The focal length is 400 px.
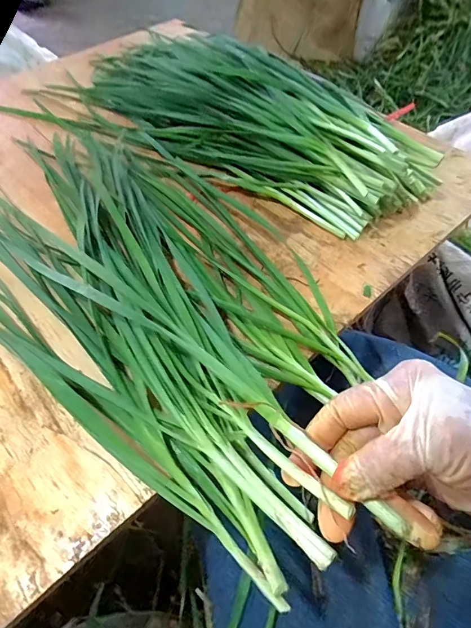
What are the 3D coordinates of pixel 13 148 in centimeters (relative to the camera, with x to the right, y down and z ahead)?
(-25.8, -19.2, 46.3)

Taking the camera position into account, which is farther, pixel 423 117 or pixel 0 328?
pixel 423 117

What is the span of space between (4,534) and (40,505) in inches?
0.89

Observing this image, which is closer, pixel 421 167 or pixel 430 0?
pixel 421 167

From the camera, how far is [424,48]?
1263 millimetres

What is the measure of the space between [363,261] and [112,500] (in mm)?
283

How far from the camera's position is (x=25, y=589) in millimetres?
222

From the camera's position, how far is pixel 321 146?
14.74 inches

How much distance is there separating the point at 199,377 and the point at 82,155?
331mm

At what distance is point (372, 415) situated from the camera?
0.206m

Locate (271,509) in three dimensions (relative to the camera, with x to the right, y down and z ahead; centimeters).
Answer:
(1.9, 10.5, 21.4)

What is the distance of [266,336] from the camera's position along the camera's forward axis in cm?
30.8

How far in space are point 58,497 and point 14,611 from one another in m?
0.058

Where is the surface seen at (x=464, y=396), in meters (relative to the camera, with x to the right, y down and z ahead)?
(0.107, 0.039, 0.186)

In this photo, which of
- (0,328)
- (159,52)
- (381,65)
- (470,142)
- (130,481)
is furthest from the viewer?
(381,65)

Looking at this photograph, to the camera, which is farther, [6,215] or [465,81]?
[465,81]

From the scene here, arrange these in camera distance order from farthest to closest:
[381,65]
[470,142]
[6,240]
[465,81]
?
[381,65], [465,81], [470,142], [6,240]

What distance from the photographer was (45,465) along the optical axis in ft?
0.856

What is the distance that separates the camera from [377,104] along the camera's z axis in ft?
4.188

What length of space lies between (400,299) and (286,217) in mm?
409

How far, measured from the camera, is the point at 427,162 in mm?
382

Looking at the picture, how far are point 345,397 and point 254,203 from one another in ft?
0.843

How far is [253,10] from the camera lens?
1442 millimetres
